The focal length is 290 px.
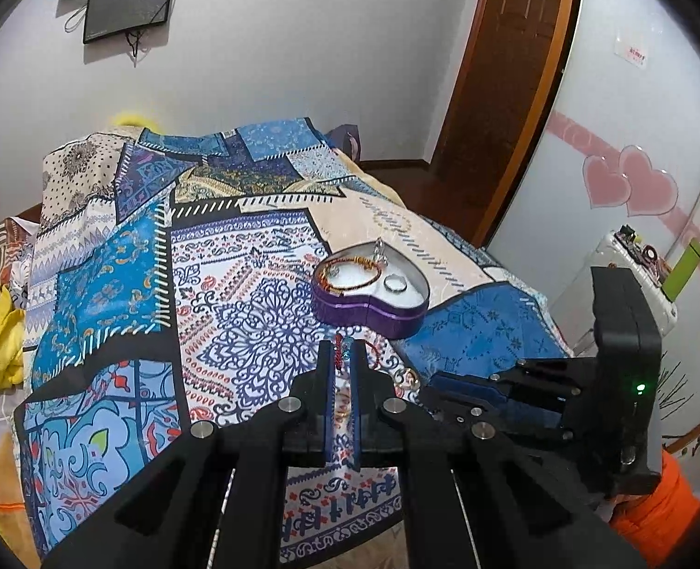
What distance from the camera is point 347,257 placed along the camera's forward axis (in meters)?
0.28

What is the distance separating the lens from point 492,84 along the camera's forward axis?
1.40 m

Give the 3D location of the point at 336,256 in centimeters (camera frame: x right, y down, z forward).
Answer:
(-1.3, -2.7, 26.9)

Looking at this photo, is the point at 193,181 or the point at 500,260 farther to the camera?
the point at 500,260

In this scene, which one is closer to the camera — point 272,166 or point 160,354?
point 160,354

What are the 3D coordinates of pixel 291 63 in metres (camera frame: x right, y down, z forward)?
(-0.297, -1.134, 1.119)

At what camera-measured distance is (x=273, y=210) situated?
33.0 cm

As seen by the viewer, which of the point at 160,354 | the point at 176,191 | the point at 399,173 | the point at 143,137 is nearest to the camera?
the point at 160,354

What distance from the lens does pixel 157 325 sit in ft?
0.61

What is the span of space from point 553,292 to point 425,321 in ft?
3.82

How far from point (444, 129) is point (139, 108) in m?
2.05

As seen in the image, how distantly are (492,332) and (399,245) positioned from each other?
155 millimetres

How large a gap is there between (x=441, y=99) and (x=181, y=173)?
2.14 meters

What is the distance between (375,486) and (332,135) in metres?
1.60

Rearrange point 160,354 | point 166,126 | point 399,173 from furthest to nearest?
1. point 399,173
2. point 166,126
3. point 160,354

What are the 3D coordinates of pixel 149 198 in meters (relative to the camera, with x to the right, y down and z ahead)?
(-0.312, -0.133, 0.349)

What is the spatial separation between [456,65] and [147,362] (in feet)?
7.77

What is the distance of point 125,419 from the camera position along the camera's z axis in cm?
11.6

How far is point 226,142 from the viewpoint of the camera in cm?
67.3

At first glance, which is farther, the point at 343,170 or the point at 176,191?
the point at 343,170

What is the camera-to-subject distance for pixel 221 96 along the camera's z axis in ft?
3.49

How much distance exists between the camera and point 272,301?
0.25m

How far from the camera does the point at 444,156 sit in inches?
78.68
